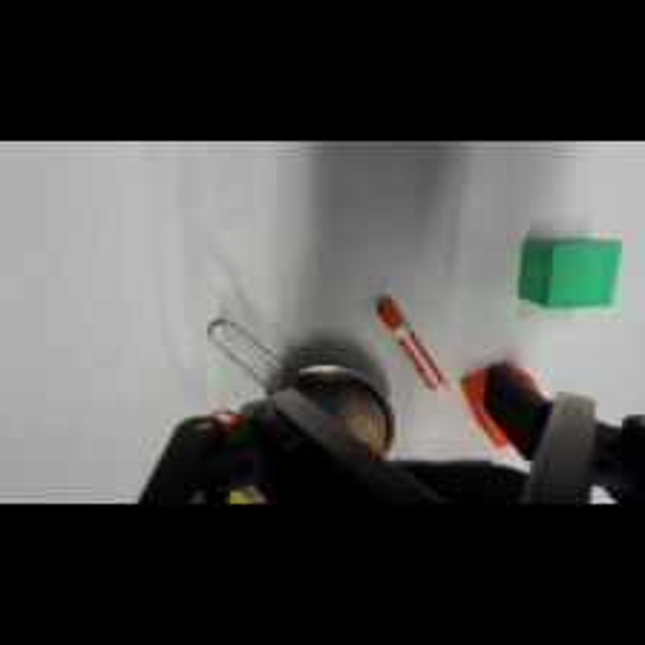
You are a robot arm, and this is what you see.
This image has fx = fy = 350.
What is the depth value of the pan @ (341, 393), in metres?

Approximately 0.327m

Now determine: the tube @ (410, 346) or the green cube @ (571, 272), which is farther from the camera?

The tube

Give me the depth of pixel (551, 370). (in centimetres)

Approximately 37.7cm

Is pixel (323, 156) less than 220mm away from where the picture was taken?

Nope

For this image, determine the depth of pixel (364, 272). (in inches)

Approximately 13.9in

